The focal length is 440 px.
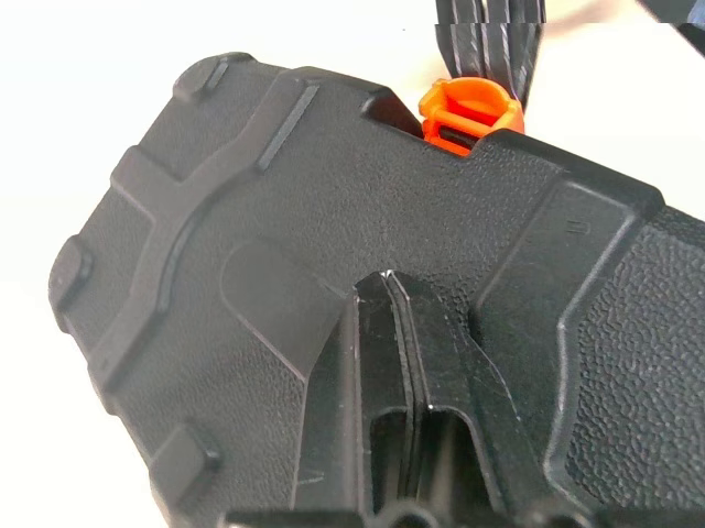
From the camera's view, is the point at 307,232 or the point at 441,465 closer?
the point at 441,465

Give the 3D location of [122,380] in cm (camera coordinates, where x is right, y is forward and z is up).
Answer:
(-7.8, 14.8, -3.9)

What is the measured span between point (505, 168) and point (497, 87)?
2.8 cm

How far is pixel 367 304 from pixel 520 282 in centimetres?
3.5

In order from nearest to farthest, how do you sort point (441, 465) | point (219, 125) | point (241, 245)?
point (441, 465)
point (241, 245)
point (219, 125)

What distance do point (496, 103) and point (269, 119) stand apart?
0.240 feet

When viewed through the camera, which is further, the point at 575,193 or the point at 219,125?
the point at 219,125

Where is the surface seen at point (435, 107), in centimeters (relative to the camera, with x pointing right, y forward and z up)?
(2.4, 12.3, 4.5)

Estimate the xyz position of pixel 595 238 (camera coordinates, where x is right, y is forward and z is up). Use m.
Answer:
(0.051, 0.089, 0.006)

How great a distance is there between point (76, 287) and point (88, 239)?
0.072ft

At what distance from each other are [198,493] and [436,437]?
80 millimetres

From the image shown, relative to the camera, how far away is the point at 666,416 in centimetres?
8.0

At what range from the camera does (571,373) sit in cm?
8.6

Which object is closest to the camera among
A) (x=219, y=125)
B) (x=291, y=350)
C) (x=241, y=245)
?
(x=291, y=350)

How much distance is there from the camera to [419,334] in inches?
2.85

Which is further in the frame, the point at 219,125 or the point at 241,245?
the point at 219,125

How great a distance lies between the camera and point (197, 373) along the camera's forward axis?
125 millimetres

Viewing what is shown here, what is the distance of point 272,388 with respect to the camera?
4.30 inches

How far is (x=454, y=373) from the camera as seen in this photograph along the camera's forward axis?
0.065 metres

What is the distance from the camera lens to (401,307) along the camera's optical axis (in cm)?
8.2

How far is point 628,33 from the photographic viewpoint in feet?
0.515

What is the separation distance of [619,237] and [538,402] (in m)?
0.038

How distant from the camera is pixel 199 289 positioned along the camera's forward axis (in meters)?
0.136
